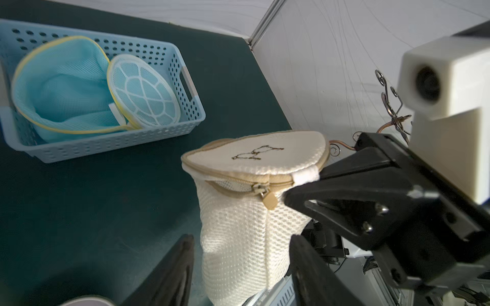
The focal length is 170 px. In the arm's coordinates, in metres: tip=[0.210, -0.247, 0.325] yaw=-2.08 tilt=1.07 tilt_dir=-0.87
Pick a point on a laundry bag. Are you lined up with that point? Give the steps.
Laundry bag: at (242, 171)
Where the gripper would land if lowered vertically: (152, 246)
Offset right in the picture ≈ 0.010 m
Offset up in the picture ≈ 0.047 m
Picture right, in the arm's axes = (cos(yaw), sin(yaw)) = (cos(-2.08), sin(-2.08)) = (-0.487, -0.873)
Picture up, in the arm's axes = (-sin(yaw), cos(yaw)) = (0.873, -0.487)
Move = offset right × picture right + offset up × picture up = 0.010 × (-0.487, -0.873) + 0.047 × (0.873, -0.487) = (0.036, -0.032) m
Goal = tip + move = (0.210, -0.247) + (0.036, -0.032) = (0.246, -0.279) m
Distance to move = √(0.036² + (-0.032)²) = 0.048 m
Lined up (within 0.02 m)? 0.048 ≥ 0.02, so no
